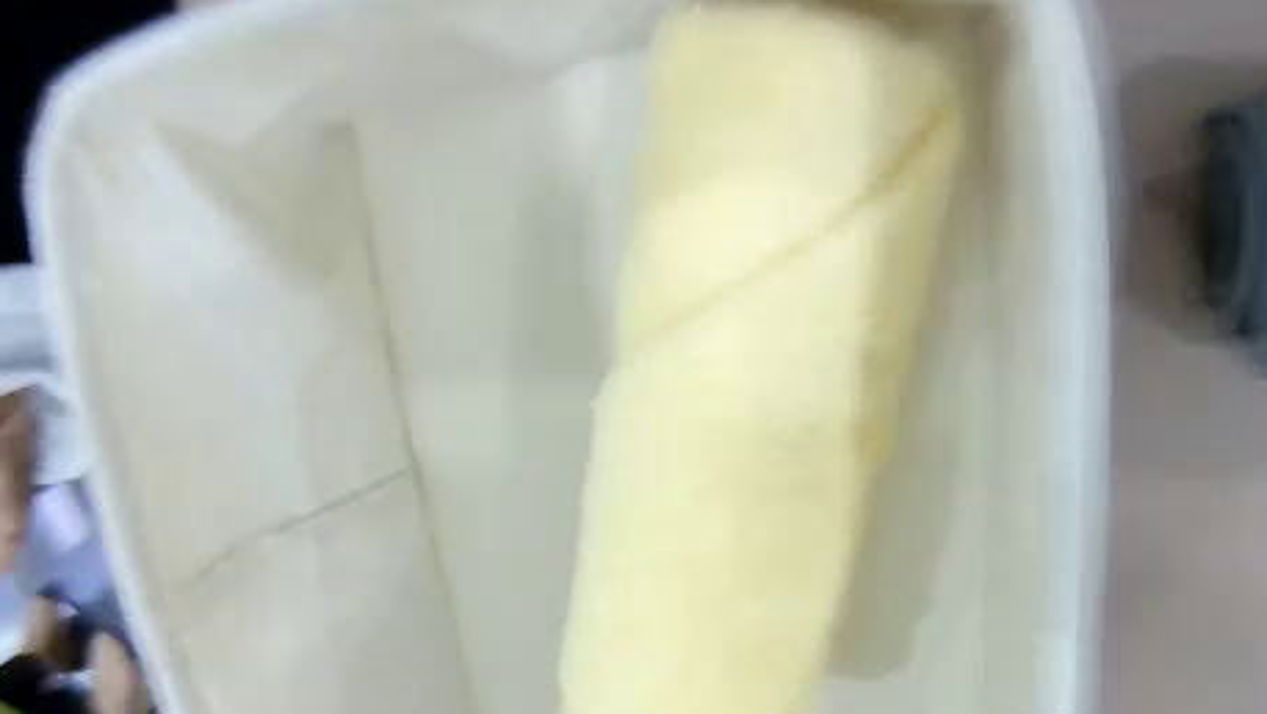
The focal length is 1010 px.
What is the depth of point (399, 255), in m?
0.314
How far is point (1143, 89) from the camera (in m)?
0.257
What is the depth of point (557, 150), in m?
0.293
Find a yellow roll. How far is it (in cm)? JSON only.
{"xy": [806, 123], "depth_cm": 21.0}
